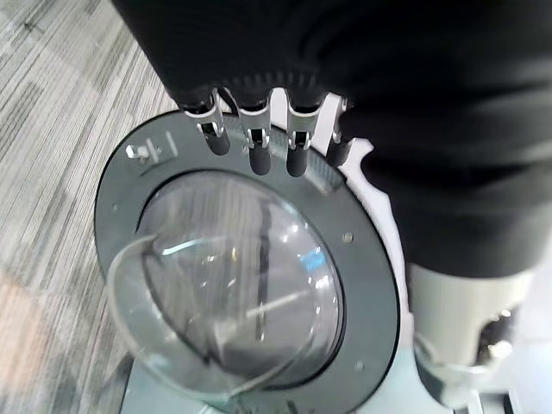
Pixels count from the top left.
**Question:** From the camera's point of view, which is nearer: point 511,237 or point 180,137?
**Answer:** That would be point 511,237.

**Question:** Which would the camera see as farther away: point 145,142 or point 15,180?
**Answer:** Point 15,180.

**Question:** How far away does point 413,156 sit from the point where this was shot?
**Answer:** 6.1 centimeters.

